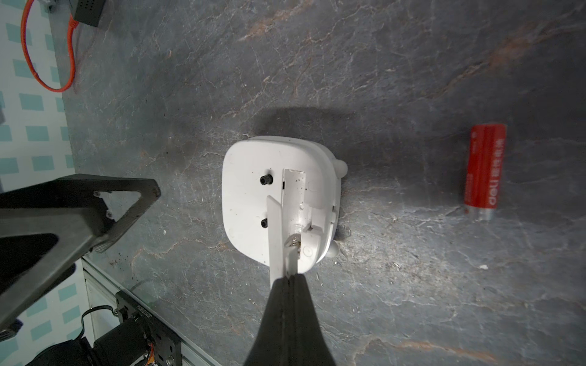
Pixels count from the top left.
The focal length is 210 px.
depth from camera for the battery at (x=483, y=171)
Around 10.8 cm
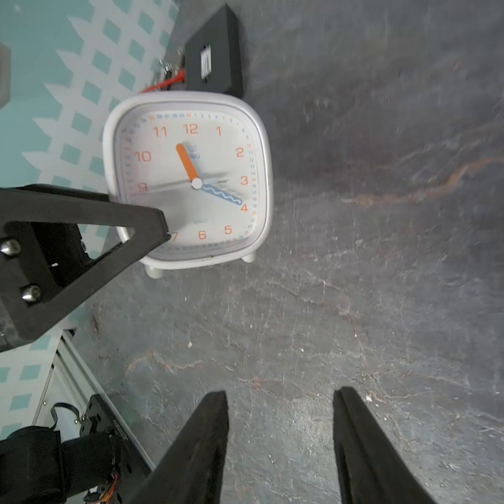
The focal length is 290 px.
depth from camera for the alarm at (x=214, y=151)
Around 18.5 cm
